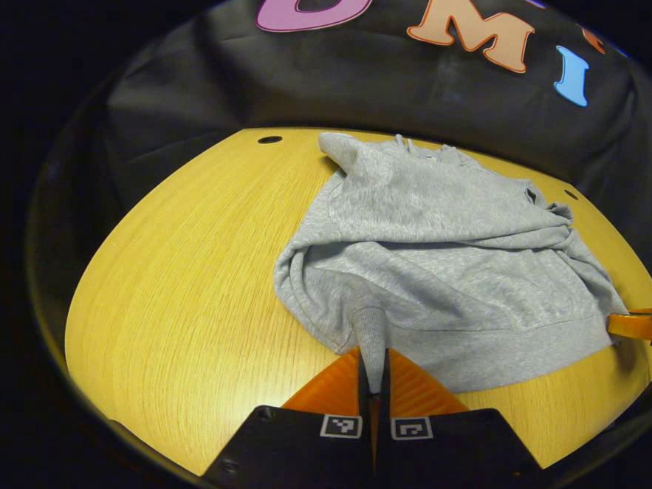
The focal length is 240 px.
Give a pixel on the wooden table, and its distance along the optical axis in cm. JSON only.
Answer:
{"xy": [187, 282], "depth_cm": 17.8}

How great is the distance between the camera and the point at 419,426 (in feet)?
0.172

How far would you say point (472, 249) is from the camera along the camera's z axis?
0.631 ft

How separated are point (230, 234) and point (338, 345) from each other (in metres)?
0.157

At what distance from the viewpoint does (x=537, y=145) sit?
404 millimetres

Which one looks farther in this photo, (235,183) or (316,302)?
(235,183)

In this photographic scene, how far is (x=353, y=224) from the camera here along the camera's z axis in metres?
0.202

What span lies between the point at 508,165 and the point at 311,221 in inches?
22.26

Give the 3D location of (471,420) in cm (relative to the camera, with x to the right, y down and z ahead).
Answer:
(4.6, 7.0, 4.8)

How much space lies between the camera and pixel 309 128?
0.525 m

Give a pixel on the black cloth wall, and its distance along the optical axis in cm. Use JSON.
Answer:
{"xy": [386, 90], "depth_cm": 42.1}

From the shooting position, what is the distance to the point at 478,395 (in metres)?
0.102

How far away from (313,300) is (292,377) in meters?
0.062

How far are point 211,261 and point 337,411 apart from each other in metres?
0.172

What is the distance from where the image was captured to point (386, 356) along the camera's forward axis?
0.117 m

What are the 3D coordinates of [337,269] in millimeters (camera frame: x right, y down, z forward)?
(9, 22, 182)

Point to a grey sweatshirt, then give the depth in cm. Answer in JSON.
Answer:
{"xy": [438, 260], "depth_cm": 18.6}

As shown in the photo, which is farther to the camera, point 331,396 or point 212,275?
point 212,275

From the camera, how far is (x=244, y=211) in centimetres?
25.4
